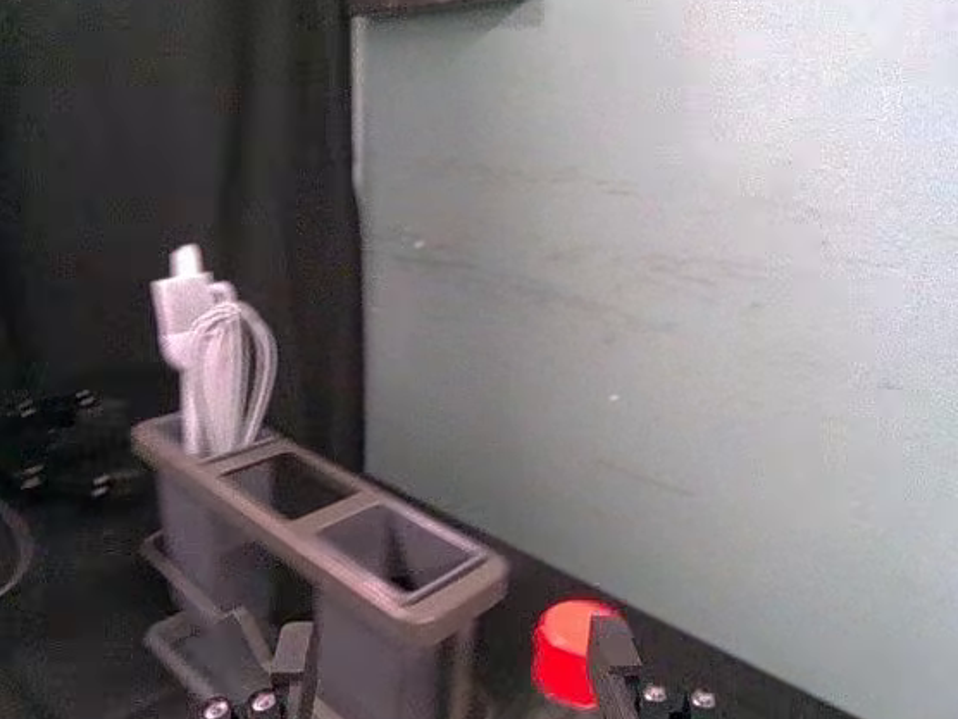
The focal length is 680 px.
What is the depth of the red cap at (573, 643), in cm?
23.1
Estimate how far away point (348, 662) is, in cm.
30.3
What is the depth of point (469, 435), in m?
0.985
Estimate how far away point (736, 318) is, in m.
0.697
